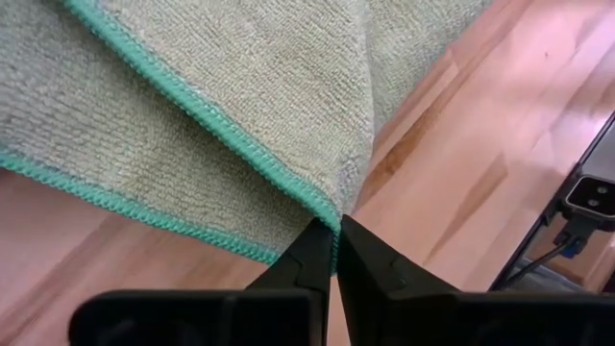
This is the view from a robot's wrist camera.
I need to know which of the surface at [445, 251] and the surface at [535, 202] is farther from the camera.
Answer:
Probably the surface at [535, 202].
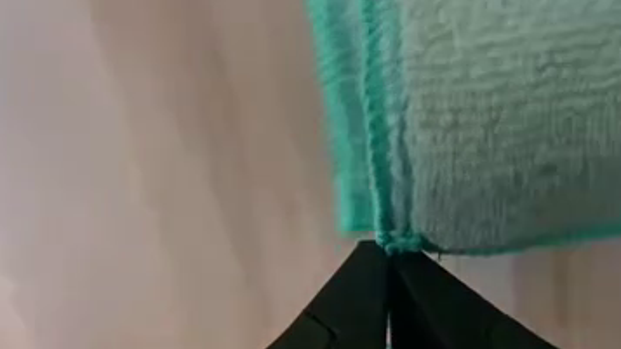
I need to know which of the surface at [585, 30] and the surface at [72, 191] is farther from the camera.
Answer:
Probably the surface at [72, 191].
